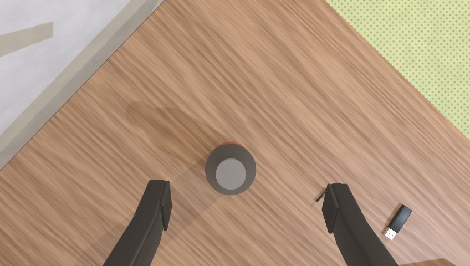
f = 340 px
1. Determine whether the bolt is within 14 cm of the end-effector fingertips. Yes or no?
no
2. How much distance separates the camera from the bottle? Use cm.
33.8 cm
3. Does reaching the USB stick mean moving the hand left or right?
right
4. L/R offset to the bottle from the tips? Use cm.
left 1.0 cm
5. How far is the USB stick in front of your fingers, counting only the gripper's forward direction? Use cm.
20.5 cm
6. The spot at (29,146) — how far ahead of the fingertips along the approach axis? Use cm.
26.2 cm
